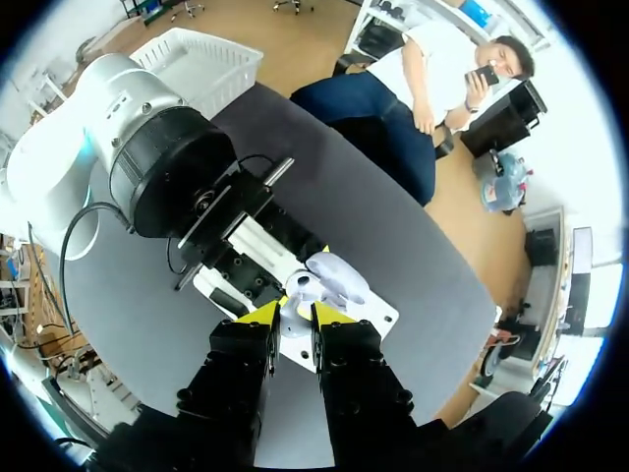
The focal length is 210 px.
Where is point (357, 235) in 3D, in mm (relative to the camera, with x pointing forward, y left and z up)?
(321, -85, -10)

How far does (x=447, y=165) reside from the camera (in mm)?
1322

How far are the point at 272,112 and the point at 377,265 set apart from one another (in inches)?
12.66

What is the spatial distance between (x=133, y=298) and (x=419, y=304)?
504mm

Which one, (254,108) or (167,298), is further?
(254,108)

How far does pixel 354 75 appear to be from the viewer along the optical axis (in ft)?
2.123

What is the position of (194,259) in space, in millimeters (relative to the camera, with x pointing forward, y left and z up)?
(127, 74, -20)

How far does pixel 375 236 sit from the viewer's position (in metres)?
0.326

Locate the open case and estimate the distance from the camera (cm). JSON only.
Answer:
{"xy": [335, 276], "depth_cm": 12.7}

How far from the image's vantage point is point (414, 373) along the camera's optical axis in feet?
0.994

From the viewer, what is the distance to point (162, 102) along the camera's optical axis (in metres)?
0.111

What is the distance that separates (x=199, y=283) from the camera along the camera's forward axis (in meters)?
0.270

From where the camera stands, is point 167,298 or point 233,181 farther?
point 167,298

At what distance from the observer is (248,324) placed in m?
0.091

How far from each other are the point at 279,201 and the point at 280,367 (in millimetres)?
261

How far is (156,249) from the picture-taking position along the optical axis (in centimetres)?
26.9

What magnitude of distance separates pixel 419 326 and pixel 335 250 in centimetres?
22.8

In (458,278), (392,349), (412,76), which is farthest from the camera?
(412,76)
